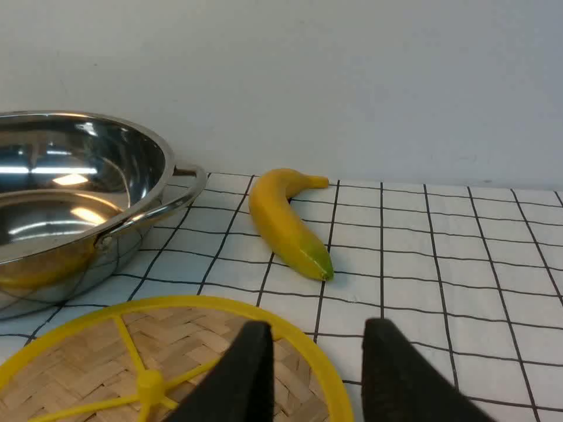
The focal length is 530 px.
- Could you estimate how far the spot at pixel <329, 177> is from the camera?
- 23.6 inches.
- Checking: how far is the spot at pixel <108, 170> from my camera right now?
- 20.9 inches.
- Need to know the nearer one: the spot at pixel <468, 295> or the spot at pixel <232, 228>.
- The spot at pixel <468, 295>.
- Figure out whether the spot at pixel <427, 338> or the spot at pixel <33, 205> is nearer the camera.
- The spot at pixel <427, 338>.
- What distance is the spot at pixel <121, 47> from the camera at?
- 21.8 inches.
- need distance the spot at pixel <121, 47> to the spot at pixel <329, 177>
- 10.1 inches.
